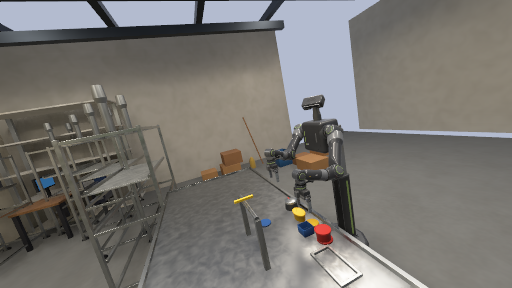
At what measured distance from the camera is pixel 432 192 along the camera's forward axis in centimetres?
273.7

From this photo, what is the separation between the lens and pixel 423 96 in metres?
5.749

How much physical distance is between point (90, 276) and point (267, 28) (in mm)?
5704

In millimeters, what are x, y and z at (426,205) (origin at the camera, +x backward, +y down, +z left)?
(-2487, 818, -2268)

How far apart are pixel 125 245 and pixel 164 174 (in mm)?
2717

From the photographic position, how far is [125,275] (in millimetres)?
2322

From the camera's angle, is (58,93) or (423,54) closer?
(58,93)

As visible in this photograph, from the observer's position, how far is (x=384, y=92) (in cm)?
681.4

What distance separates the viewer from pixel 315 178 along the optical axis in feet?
3.714

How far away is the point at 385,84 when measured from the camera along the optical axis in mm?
6712

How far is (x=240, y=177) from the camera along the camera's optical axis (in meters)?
2.433

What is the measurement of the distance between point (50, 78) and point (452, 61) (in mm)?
10148

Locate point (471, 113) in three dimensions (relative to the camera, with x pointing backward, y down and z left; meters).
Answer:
(-4.876, -0.795, -5.619)

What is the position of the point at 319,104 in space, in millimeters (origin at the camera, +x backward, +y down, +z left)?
(-1519, -321, -516)

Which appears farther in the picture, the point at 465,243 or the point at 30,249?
the point at 30,249

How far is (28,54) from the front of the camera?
4285 millimetres

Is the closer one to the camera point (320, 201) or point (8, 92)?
point (320, 201)

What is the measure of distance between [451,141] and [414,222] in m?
3.848

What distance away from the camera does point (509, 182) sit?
2.613 meters

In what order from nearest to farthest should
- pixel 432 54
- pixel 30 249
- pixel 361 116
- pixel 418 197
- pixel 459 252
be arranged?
pixel 459 252 < pixel 418 197 < pixel 30 249 < pixel 432 54 < pixel 361 116

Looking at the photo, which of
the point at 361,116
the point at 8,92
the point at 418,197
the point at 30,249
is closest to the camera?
the point at 418,197

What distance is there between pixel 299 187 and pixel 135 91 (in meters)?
5.558

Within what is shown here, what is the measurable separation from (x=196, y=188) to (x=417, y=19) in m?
7.518
